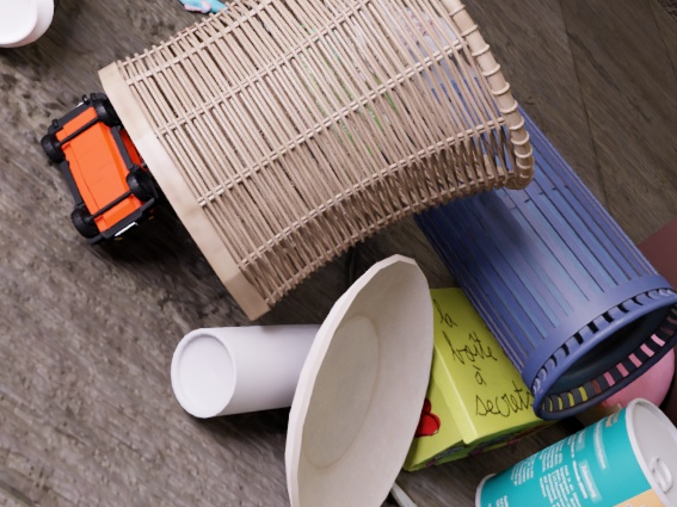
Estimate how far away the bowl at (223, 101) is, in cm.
82.4
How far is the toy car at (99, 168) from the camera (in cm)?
69.2
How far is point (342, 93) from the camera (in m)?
0.930
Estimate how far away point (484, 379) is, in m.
0.851
